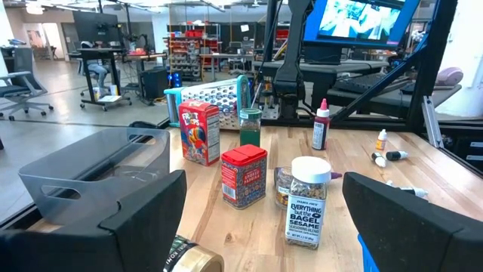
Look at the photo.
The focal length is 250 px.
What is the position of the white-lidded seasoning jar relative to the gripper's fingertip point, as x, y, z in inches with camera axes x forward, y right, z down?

(7.6, 2.6, 2.2)

